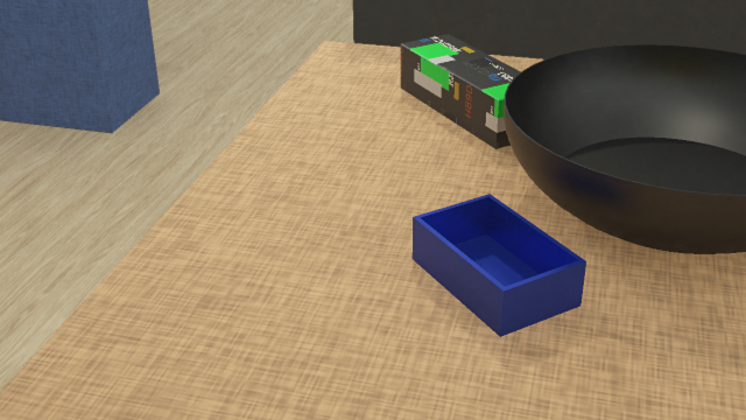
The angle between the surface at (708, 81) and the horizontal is 69°.
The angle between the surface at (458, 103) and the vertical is 0°.
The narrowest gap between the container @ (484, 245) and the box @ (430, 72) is 12.2 cm.
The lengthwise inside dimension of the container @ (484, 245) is 8.2 cm.
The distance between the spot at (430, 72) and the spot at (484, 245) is 22.0 cm.
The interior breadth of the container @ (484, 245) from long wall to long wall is 5.0 cm.
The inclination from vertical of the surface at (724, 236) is 30°.
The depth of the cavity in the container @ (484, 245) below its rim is 2.7 cm.
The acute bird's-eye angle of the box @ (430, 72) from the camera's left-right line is 61°.
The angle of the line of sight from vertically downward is 60°.
